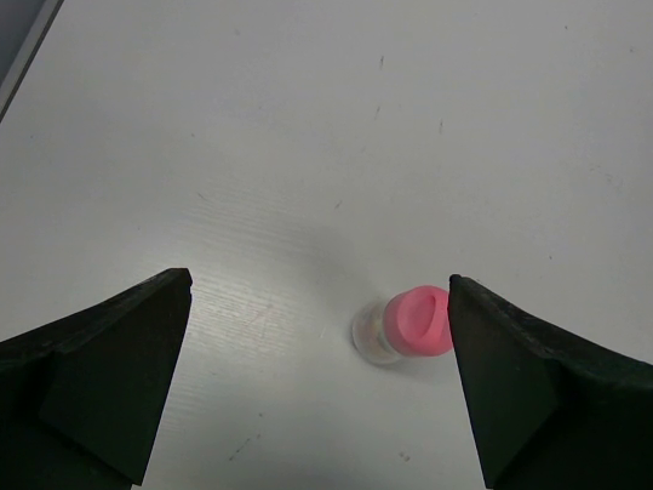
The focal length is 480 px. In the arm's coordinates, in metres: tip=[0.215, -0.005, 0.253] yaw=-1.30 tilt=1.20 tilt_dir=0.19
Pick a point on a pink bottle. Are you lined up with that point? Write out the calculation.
Pink bottle: pixel (414, 323)
Where the gripper would land if lowered vertically: (270, 342)
Offset right in the picture ≈ 0.074 m
Offset up in the picture ≈ 0.003 m
Picture right, in the arm's axes = (cos(yaw), sin(yaw)) = (cos(-1.30), sin(-1.30)) = (0.267, -0.964)
Picture up, in the arm's axes = (-sin(yaw), cos(yaw)) = (0.964, 0.267)
Move = offset right × picture right + offset up × picture up = 0.074 × (0.267, -0.964) + 0.003 × (0.964, 0.267) = (0.023, -0.071) m
Goal = tip + move = (0.215, -0.005) + (0.023, -0.071) = (0.238, -0.076) m
Length of the move = √(0.023² + (-0.071)²) = 0.075 m
Lined up (within 0.02 m)? 0.075 ≥ 0.02, so no
